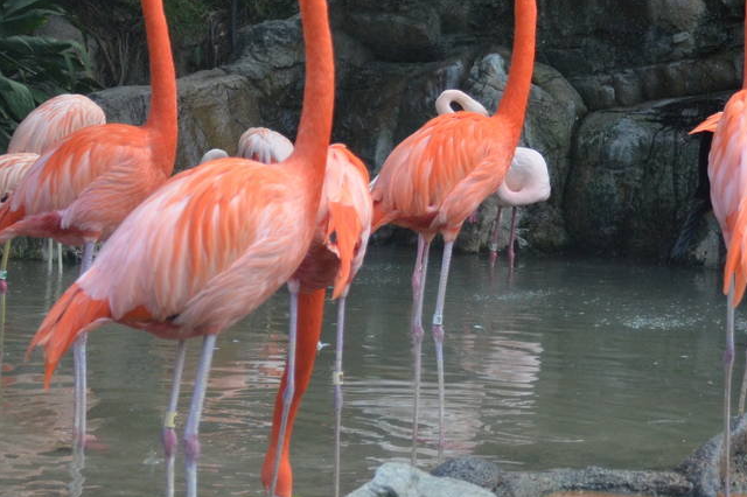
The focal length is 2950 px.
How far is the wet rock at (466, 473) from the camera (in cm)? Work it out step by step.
Edges: (436, 465), (502, 482)
Actual size ≈ 13.7 cm
Size in pixels = √((502 − 436)² + (482 − 465)²) = 68 px
Distance from the camera = focal length × actual size ÷ size in pixels = 2950 × 13.7 ÷ 68 = 594.3 cm
